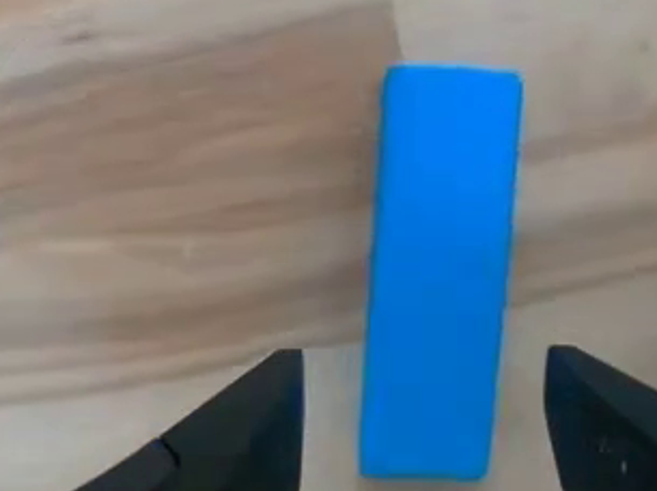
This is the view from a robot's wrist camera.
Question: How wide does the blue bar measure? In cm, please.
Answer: about 2.6 cm

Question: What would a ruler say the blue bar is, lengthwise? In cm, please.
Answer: about 7.6 cm

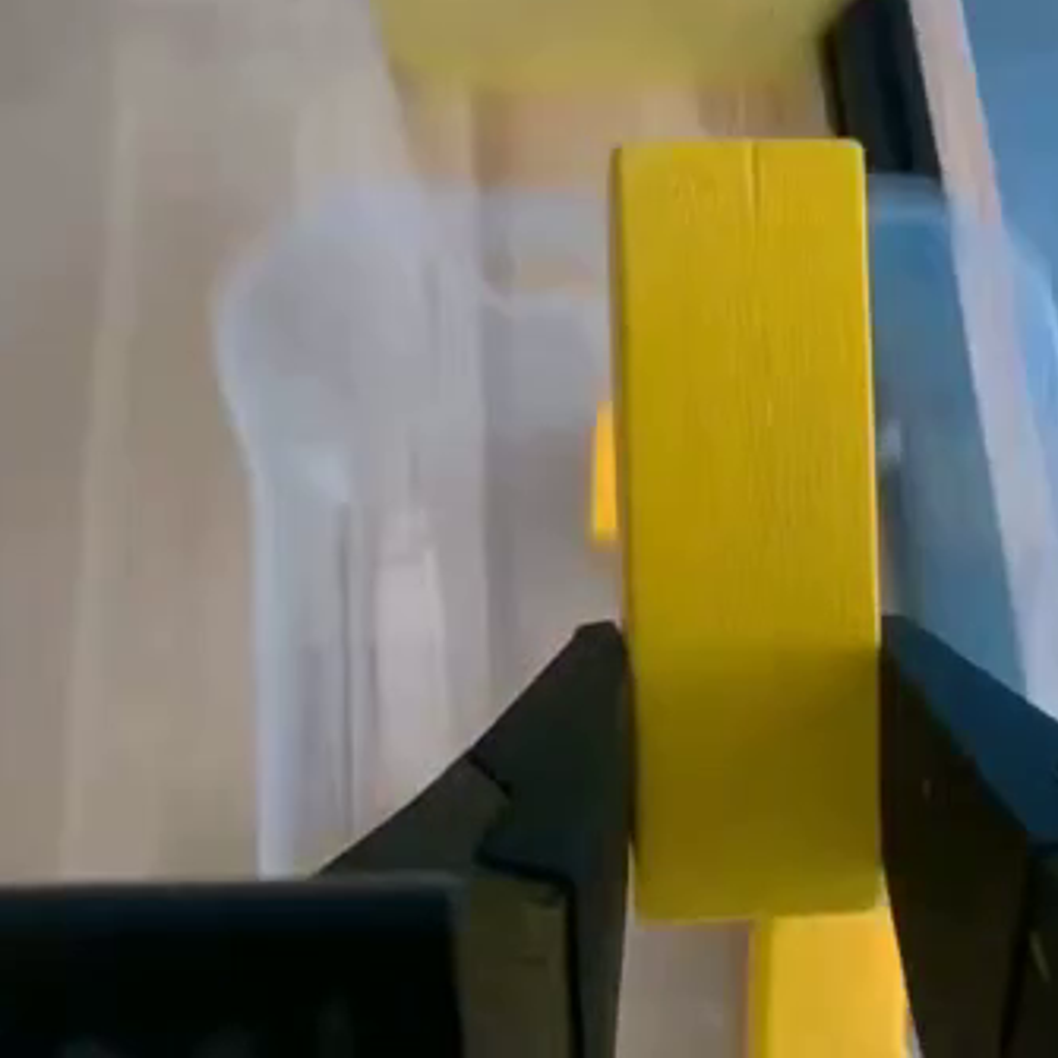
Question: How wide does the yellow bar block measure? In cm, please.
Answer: about 2.3 cm

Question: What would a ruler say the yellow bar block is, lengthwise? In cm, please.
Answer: about 7.1 cm

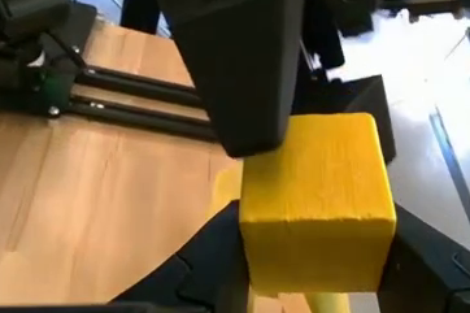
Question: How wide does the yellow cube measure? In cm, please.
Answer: about 3.1 cm

